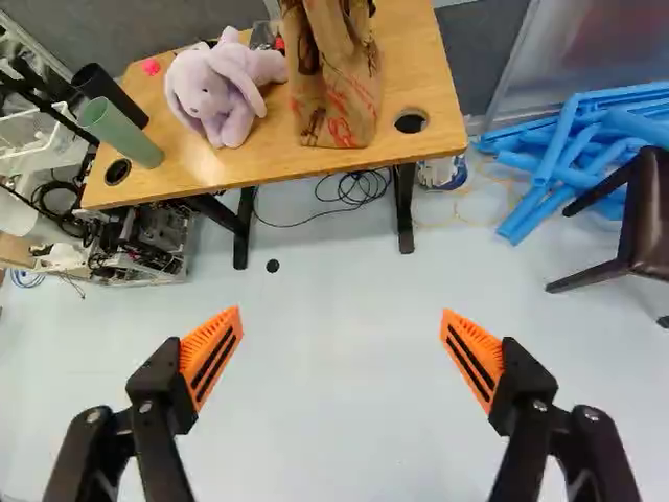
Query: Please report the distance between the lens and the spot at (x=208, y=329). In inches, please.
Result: 5.8 inches.
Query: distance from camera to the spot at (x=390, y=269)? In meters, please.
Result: 1.216 meters.
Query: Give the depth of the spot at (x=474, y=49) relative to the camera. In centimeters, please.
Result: 94.4 centimeters.
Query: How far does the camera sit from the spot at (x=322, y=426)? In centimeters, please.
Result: 105.9 centimeters.
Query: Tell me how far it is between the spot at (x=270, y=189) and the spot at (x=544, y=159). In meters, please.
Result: 1.334 meters.
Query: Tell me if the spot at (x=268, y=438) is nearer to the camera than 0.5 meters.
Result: No.
